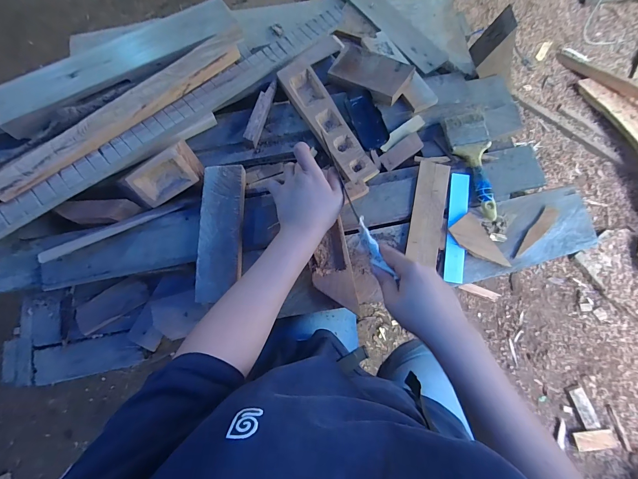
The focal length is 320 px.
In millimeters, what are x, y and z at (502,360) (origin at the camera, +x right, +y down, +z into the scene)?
(659, 434, 1133)

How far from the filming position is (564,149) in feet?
4.541

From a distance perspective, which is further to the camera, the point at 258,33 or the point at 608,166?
the point at 608,166

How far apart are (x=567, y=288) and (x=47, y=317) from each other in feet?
5.158

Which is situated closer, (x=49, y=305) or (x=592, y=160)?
(x=49, y=305)

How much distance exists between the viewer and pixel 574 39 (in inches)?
61.50

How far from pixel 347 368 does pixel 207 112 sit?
0.503 m

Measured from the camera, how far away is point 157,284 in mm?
561

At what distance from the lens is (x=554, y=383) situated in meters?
1.111

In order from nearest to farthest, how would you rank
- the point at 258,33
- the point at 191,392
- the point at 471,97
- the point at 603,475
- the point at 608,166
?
1. the point at 191,392
2. the point at 471,97
3. the point at 258,33
4. the point at 603,475
5. the point at 608,166

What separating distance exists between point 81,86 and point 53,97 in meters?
0.048

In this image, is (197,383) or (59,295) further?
(59,295)

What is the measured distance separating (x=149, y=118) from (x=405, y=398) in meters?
0.599

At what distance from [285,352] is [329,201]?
0.807 feet

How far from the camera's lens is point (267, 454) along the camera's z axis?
0.615ft

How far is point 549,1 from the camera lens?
163.0cm

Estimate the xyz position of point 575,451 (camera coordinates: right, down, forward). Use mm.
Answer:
(863, 711, 1059)

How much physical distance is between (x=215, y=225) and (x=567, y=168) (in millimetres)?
1509

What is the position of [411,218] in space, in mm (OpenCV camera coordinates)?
(157, -35, 530)

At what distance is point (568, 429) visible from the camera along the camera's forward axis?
107.0 centimetres

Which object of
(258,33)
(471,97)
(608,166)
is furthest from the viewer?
(608,166)

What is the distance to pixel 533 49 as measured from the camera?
1544mm

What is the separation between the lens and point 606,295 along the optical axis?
1.174m
